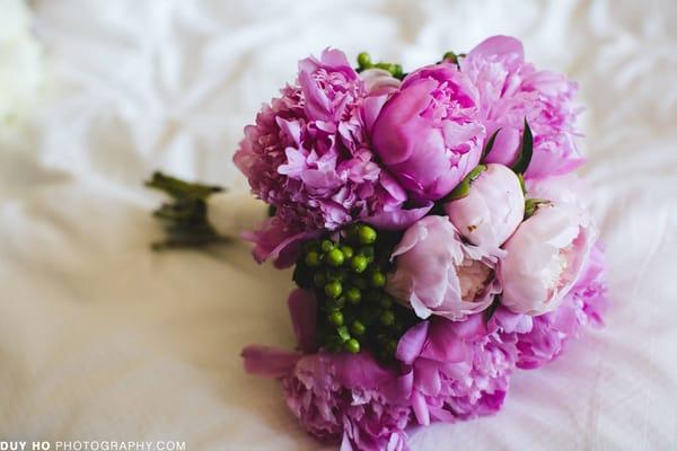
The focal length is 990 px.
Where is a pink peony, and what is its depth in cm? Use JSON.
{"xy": [317, 153], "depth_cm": 53.7}
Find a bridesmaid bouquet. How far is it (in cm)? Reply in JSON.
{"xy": [419, 236], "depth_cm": 53.8}
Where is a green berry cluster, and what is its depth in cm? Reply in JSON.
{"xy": [353, 291], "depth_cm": 56.1}
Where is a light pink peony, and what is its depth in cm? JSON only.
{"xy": [522, 102], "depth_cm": 58.2}
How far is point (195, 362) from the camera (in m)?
0.684
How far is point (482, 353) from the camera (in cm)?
56.8
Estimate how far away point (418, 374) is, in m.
0.571
